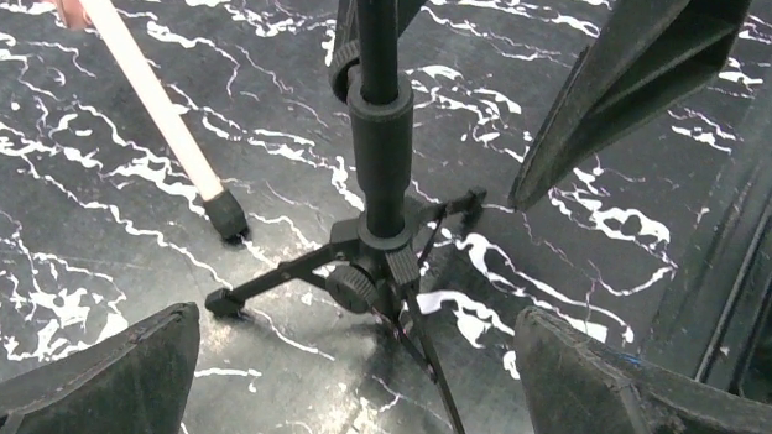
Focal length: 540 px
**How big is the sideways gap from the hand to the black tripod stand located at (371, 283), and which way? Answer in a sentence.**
The left-right offset of the black tripod stand with respect to the end effector is 0.2 inches to the right.

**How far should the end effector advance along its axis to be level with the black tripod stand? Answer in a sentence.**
Moving straight along its axis, the tool tip reaches the level of the black tripod stand after 1.7 inches.

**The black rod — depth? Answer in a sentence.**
From the viewpoint of this photo, the black rod is 5.2 inches away.

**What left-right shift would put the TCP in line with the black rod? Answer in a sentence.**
The left/right displacement of the black rod relative to the tool tip is 0.3 inches to the right.

